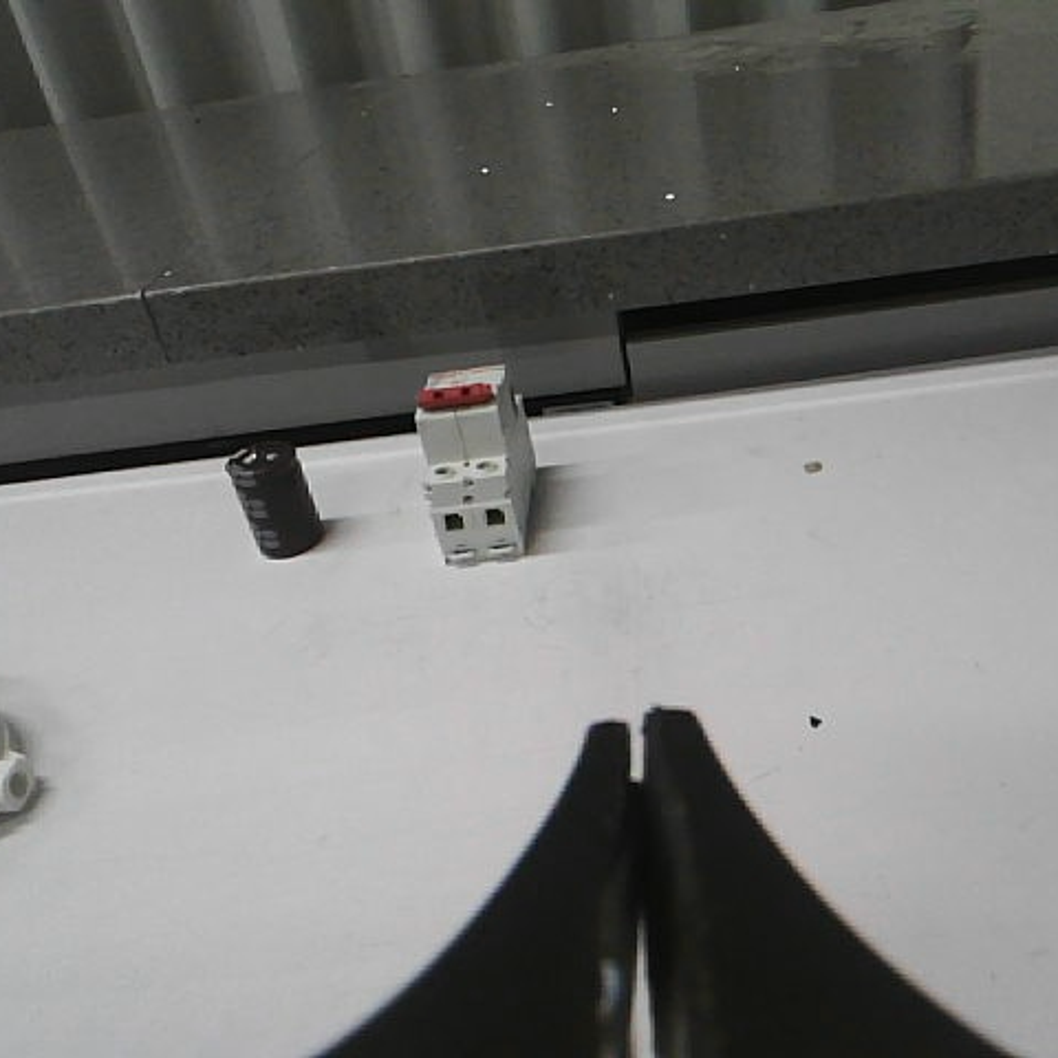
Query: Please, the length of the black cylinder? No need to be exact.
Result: 52 mm.
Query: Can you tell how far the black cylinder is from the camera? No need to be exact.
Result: 469 mm.
